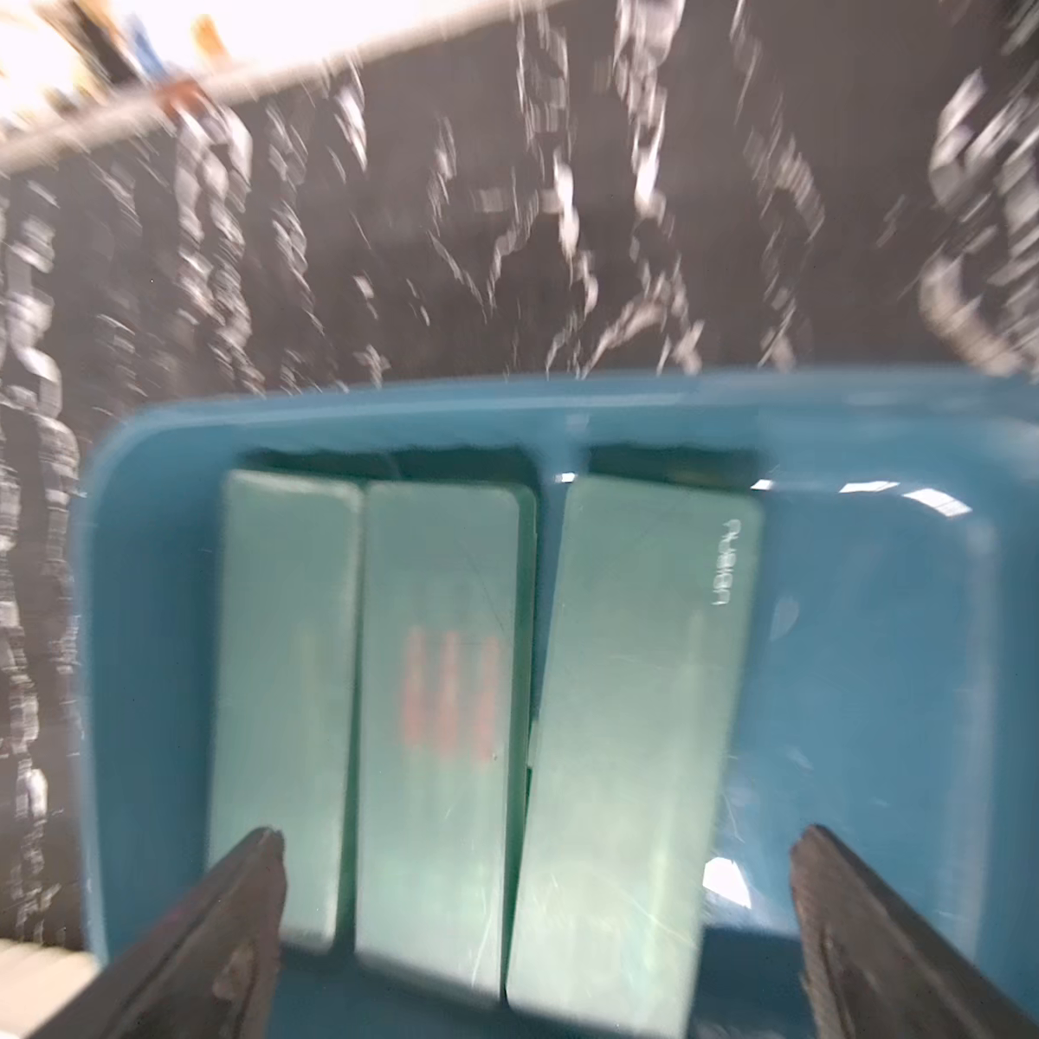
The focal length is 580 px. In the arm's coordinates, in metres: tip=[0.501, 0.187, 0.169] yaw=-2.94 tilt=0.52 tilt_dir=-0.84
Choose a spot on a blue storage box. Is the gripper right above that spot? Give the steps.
Blue storage box: at (545, 396)
Going straight down, the gripper lands at: (634, 673)
Error right in the image ~ -0.022 m
Error up in the image ~ 0.085 m
Image right, in the arm's axes = (cos(yaw), sin(yaw)) = (cos(-2.94), sin(-2.94)) = (-0.980, -0.200)
Image up, in the arm's axes = (-sin(yaw), cos(yaw)) = (0.200, -0.980)
Move = error right * image right + error up * image up = -0.022 * (-0.980, -0.200) + 0.085 * (0.200, -0.980) = (0.039, -0.079) m
New position = tip + move = (0.501, 0.187) + (0.039, -0.079) = (0.540, 0.108) m
Distance to move = sqrt(0.039**2 + (-0.079)**2) = 0.088 m
Lined up (within 0.02 m)? 0.088 >= 0.02, so no
